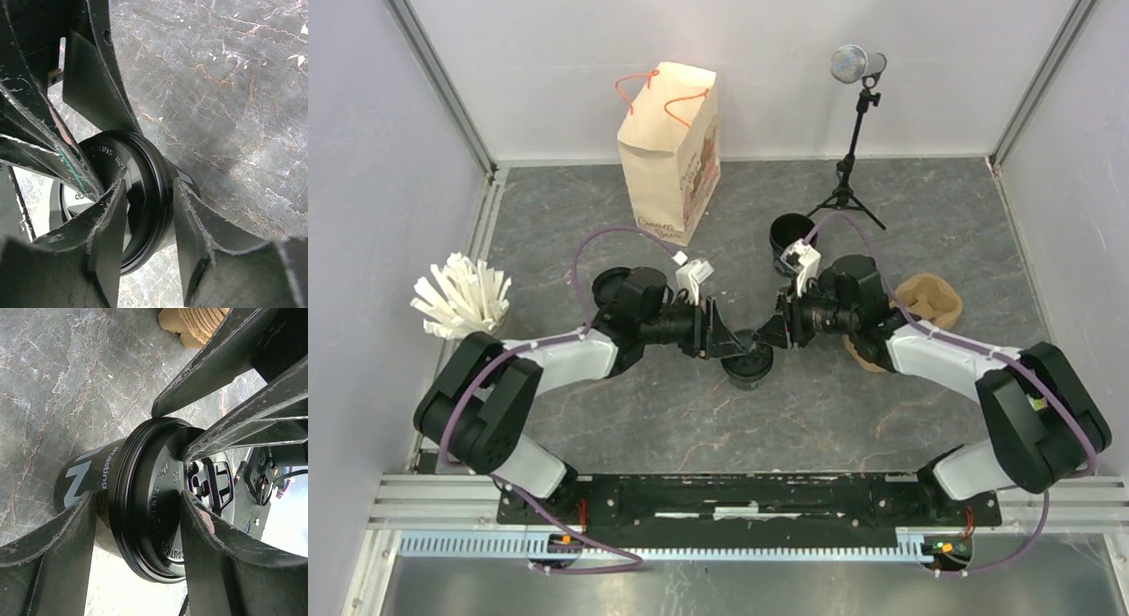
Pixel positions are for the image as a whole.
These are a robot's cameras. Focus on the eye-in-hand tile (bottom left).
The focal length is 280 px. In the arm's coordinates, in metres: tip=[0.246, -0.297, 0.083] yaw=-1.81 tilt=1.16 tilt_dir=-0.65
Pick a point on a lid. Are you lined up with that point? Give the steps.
Lid: pixel (152, 469)
Going straight down, the gripper lands at: (137, 497)
Error right in the picture ≈ -0.009 m (measured in the arm's xy plane; from this camera angle, the point appears right of the landing spot)
Error up in the picture ≈ 0.013 m
Picture right, in the arm's axes = (cos(yaw), sin(yaw)) = (cos(-1.81), sin(-1.81)) = (-0.237, -0.972)
Picture up, in the arm's axes = (-sin(yaw), cos(yaw)) = (0.972, -0.237)
Move = error right · picture right + error up · picture up = -0.009 · (-0.237, -0.972) + 0.013 · (0.972, -0.237) = (0.015, 0.006) m
New position = tip + move = (0.246, -0.297) + (0.015, 0.006) = (0.261, -0.291) m
Distance to move = √(0.015² + 0.006²) = 0.016 m
Lined up (within 0.02 m)? 0.016 < 0.02, so yes
